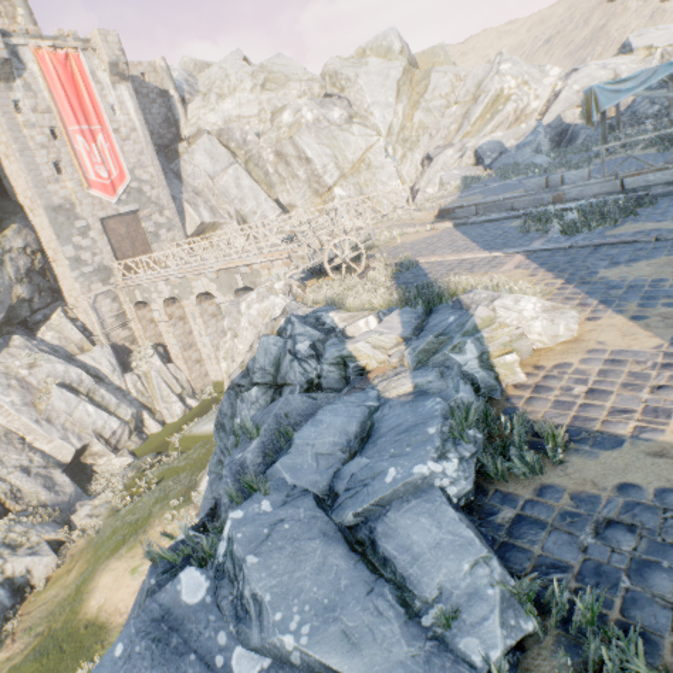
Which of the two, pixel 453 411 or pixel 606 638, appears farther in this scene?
pixel 453 411

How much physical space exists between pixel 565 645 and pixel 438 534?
2.93ft

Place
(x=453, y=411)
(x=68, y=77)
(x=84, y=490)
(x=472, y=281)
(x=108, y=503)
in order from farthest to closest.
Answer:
1. (x=68, y=77)
2. (x=84, y=490)
3. (x=108, y=503)
4. (x=472, y=281)
5. (x=453, y=411)

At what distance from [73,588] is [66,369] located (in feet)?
39.4

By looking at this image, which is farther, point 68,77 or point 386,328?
point 68,77

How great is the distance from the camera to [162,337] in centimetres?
2999

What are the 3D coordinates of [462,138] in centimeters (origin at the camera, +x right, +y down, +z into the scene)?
(887, -1421, 3311)

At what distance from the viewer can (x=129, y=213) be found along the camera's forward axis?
95.1 feet

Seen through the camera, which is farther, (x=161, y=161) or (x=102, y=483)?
(x=161, y=161)

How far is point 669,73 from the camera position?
57.7 ft

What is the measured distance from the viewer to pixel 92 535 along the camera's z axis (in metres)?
17.4

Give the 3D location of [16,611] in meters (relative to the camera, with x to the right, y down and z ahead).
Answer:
(-11.28, 9.65, 15.29)

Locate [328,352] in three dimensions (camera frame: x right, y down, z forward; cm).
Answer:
(-14, 25, 703)

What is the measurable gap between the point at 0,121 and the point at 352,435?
28456 mm

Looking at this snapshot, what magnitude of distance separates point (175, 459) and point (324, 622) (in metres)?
20.0

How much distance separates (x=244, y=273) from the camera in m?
22.2

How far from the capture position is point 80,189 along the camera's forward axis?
26.0 metres

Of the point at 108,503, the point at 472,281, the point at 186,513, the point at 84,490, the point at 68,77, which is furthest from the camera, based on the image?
the point at 68,77

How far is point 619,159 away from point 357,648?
893 inches

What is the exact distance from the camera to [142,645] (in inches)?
117

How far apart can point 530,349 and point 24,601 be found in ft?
63.3

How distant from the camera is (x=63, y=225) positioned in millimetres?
25139

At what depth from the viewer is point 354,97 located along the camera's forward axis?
37.2m
